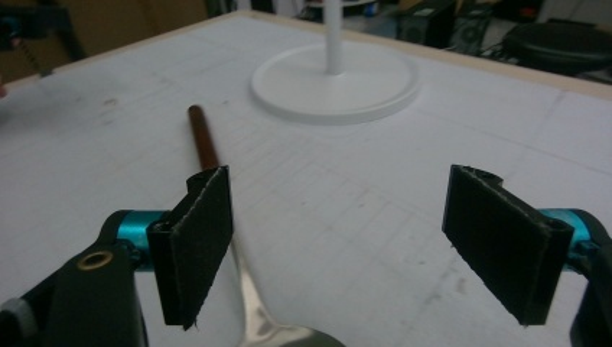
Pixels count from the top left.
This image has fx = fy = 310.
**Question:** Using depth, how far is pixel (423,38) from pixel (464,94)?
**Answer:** 1408 mm

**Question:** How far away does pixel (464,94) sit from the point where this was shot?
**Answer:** 351 mm

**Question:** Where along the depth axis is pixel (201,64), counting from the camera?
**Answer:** 471 mm

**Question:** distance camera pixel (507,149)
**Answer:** 275 mm

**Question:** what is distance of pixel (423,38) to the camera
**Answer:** 1564 mm

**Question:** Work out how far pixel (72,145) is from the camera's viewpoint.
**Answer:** 330 mm

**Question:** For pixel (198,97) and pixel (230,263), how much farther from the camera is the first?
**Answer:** 182 mm

